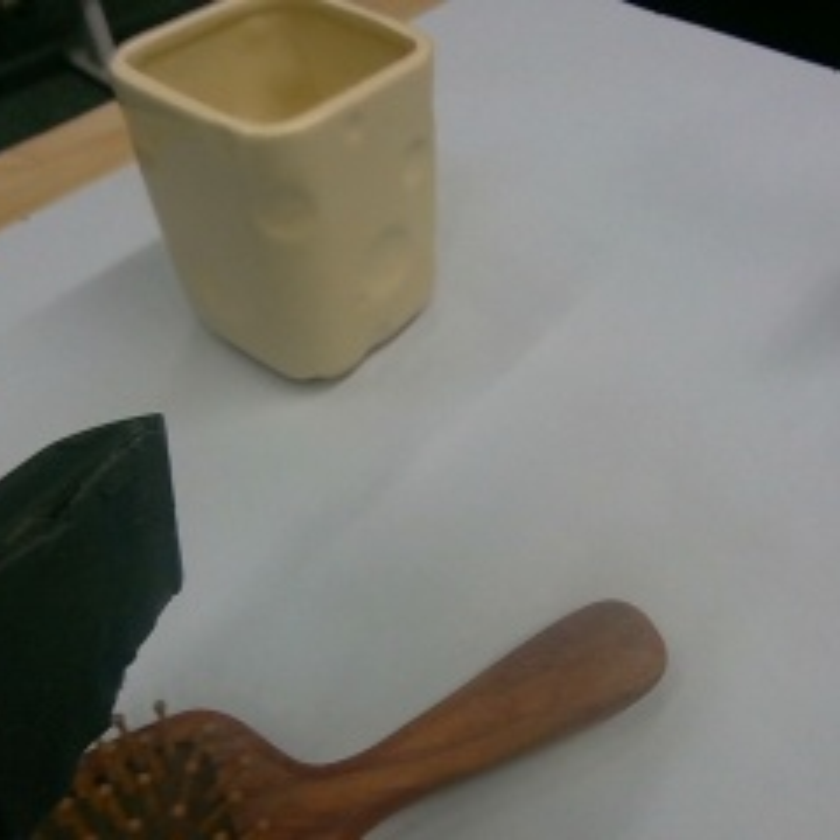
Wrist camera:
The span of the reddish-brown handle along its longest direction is 9.3 cm.
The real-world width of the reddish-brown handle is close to 2.2 cm.
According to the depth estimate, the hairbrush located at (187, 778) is 19.0 cm from the camera.
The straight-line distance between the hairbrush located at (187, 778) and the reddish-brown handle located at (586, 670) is 10.8 cm.
